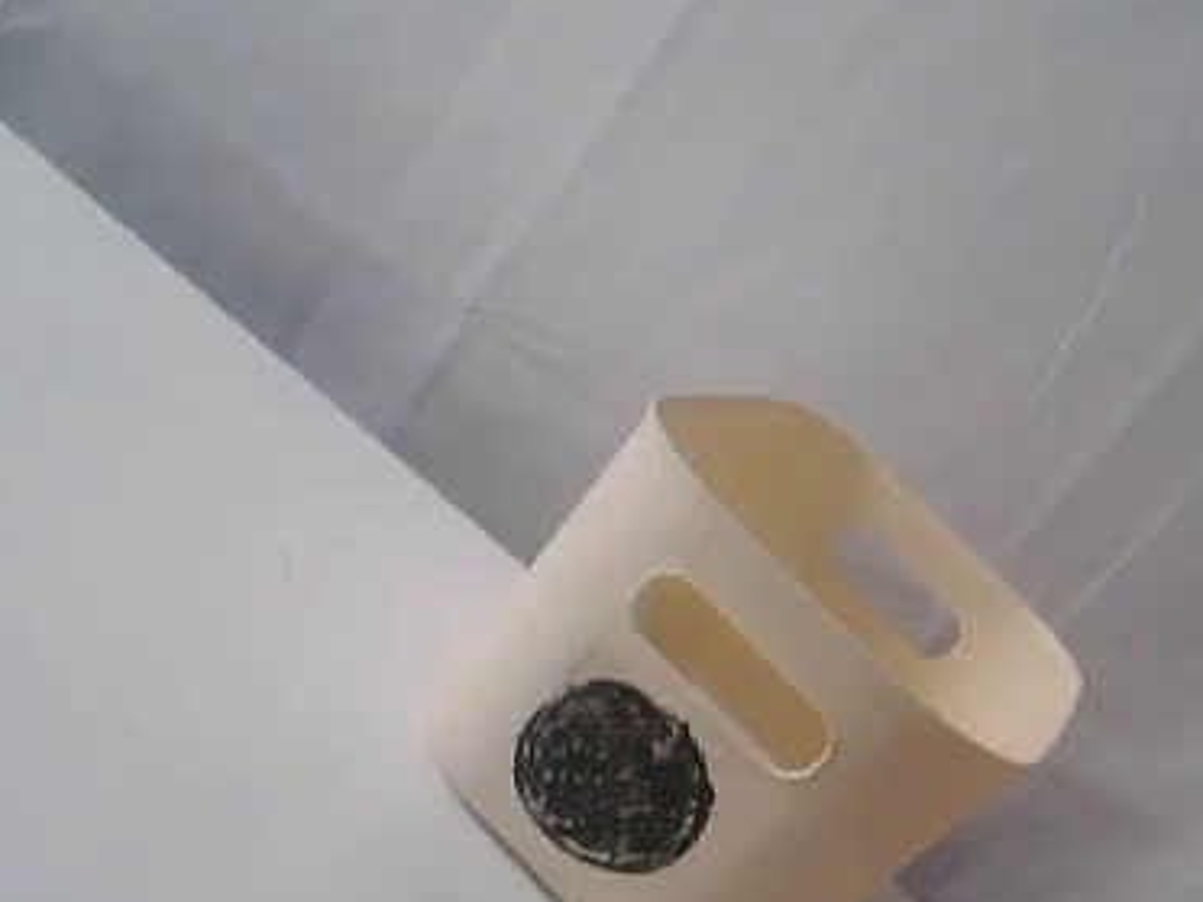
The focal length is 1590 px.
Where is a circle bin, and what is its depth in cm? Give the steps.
Pixel: (693, 725)
Endpoints: (566, 526), (905, 864)
Span in pixels = √((905 - 566)² + (864 - 526)²) = 479 px
Real span ≈ 15.4 cm
Depth = focal length · real span / span in pixels = 1590 · 15.4 / 479 = 51.1 cm
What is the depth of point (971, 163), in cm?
72.7
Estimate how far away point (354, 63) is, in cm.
74.9
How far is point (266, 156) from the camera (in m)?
0.767
